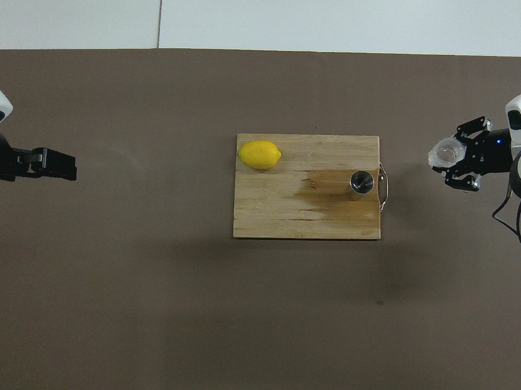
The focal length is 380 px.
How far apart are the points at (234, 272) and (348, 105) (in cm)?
48.1
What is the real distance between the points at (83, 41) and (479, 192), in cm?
103.5
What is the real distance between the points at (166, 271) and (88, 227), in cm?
20.7
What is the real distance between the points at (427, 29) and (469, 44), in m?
0.108
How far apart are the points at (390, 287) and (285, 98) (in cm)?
51.2
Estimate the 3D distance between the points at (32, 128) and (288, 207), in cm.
64.4
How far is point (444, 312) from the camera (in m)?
0.850
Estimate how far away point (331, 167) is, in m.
0.874
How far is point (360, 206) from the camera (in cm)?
85.9
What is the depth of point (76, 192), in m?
0.871
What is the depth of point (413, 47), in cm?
93.9
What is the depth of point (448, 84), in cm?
92.7
